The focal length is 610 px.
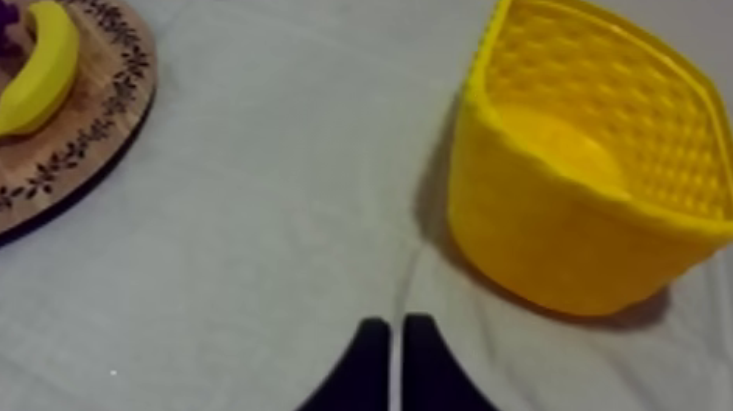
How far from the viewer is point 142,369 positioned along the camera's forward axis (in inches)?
10.30

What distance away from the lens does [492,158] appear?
28.3 cm

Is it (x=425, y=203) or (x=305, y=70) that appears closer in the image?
(x=425, y=203)

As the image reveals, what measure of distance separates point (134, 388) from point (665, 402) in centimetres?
29.1

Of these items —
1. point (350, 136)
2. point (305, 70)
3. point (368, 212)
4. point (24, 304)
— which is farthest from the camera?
point (305, 70)

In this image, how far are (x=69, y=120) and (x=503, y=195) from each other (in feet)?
0.871

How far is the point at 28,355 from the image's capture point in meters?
0.249

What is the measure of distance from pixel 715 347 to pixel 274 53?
1.258ft

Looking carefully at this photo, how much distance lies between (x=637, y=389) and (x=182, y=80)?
357 millimetres

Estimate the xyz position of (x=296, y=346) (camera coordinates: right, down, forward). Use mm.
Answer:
(-35, 69, 291)

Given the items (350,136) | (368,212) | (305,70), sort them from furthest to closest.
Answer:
1. (305,70)
2. (350,136)
3. (368,212)

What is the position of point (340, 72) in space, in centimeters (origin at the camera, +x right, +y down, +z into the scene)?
(-2.1, -10.0, 44.9)

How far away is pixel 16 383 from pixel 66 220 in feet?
0.326

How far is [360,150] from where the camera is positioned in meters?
0.396

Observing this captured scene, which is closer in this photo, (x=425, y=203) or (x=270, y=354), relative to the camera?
(x=270, y=354)

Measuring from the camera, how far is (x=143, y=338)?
0.896ft

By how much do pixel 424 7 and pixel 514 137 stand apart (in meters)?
0.323

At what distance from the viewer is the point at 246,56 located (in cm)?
43.6

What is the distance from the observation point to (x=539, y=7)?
1.326ft

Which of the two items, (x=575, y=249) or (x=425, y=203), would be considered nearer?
(x=575, y=249)

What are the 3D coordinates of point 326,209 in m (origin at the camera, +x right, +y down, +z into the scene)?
(-0.024, 0.002, 0.356)

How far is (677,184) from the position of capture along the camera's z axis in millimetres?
380

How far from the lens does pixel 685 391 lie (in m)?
0.323
